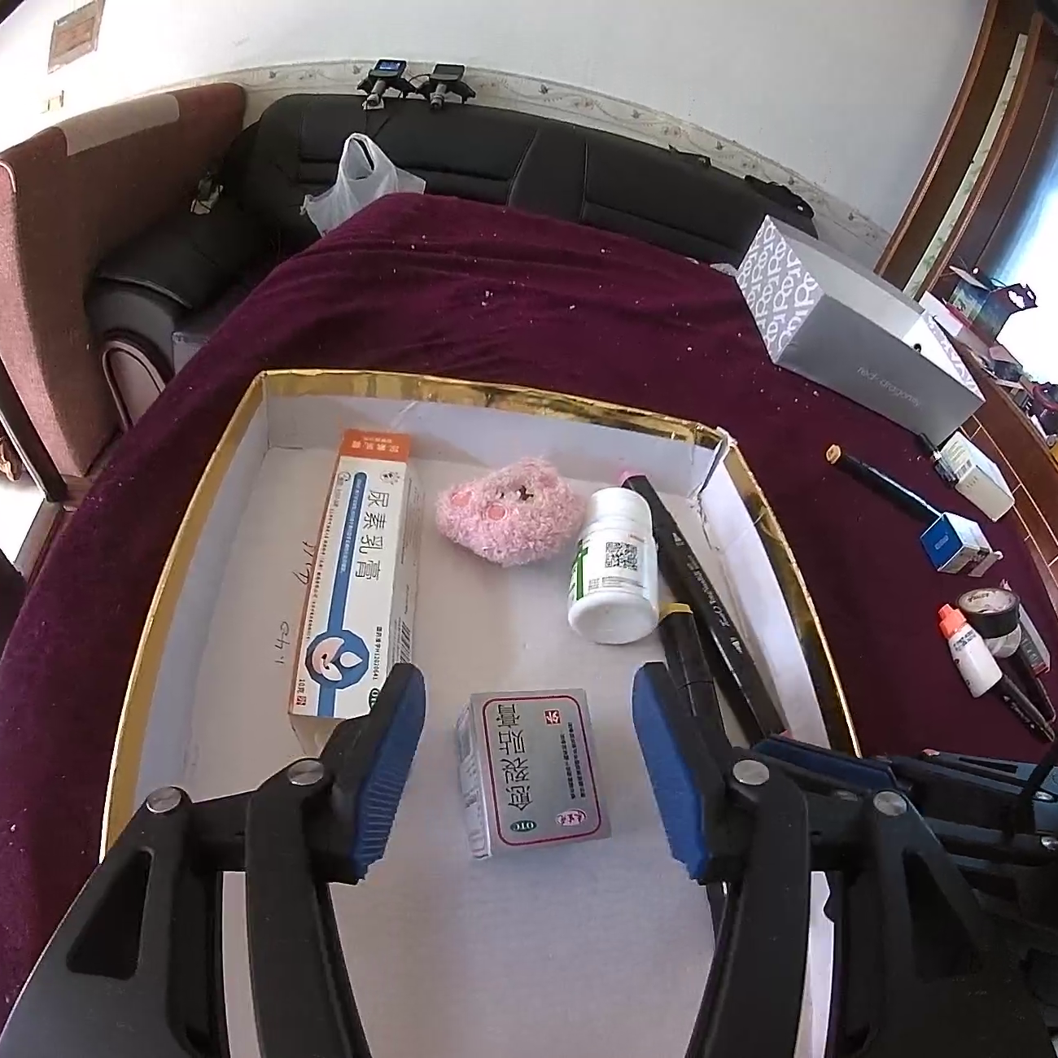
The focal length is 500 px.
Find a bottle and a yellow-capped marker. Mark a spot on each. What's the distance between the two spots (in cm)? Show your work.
Bottle: at (609, 566), depth ≈ 17.4 cm
Yellow-capped marker: at (688, 652), depth ≈ 18.0 cm
Difference in the image plane ≈ 4.6 cm
Depth difference = 18.0 - 17.4 = 0.6 cm
Total distance = sqrt(difference in the image plane^2 + depth difference^2) = sqrt(4.6^2 + 0.6^2) = 4.6 cm
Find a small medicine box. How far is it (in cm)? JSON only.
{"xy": [534, 774], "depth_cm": 11.9}
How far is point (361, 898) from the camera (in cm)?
11.3
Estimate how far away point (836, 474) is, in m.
0.32
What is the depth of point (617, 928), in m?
0.12
